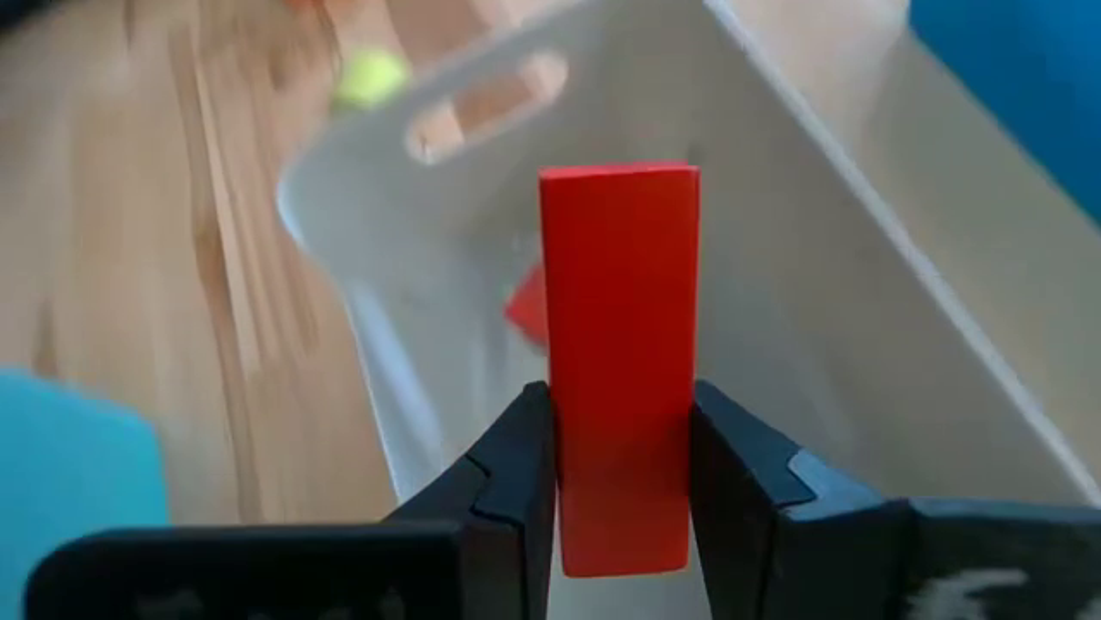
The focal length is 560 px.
1. Planning a pinch grasp: is the red block at pixel (621,345) narrower than the 4 centimetres finger gap? Answer yes or no.
Yes
